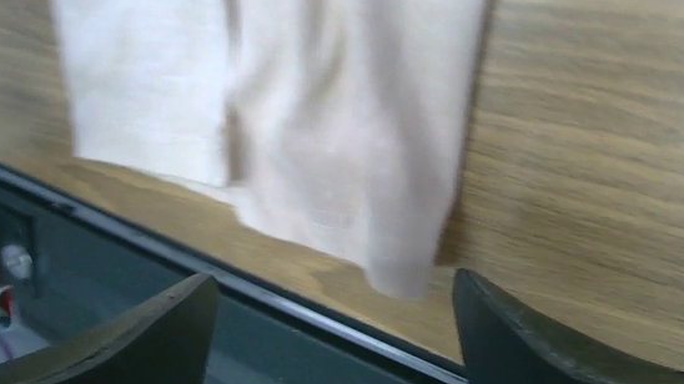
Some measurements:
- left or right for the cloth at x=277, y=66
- left
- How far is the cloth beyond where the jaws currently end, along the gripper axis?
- 3.8 in
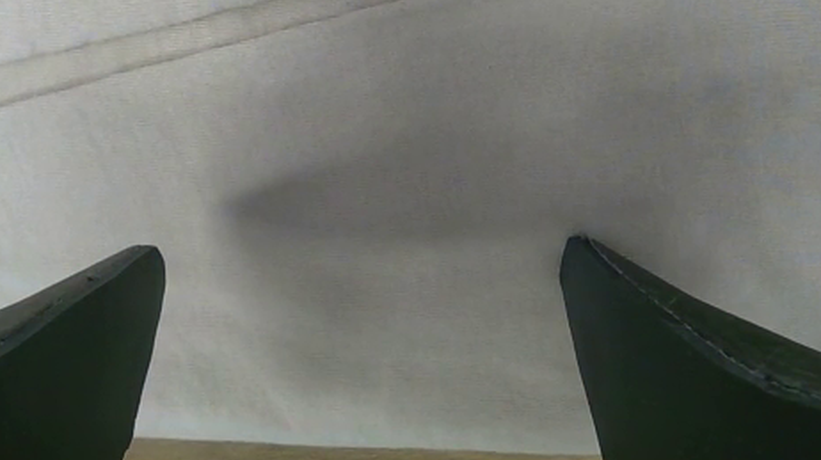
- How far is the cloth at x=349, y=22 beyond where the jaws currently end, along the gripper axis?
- 1.4 in
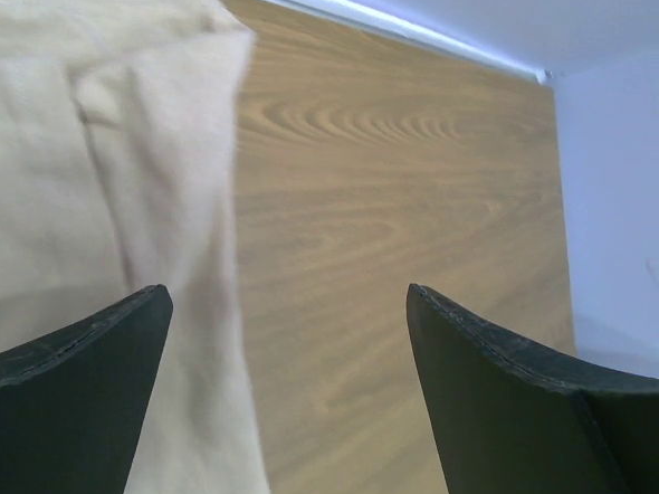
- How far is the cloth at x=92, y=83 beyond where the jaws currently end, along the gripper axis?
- 3.2 in
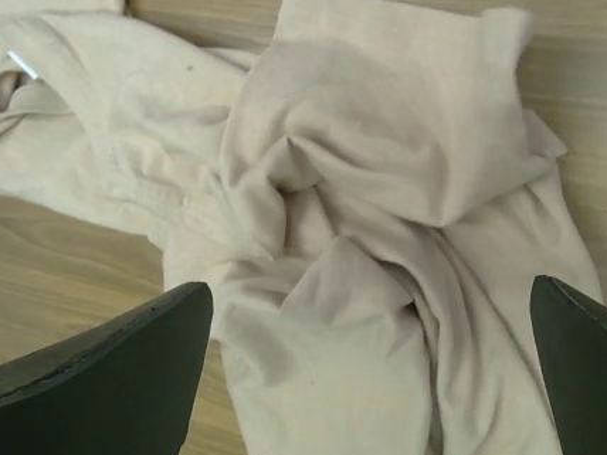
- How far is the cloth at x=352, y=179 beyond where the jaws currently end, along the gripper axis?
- 5.2 in
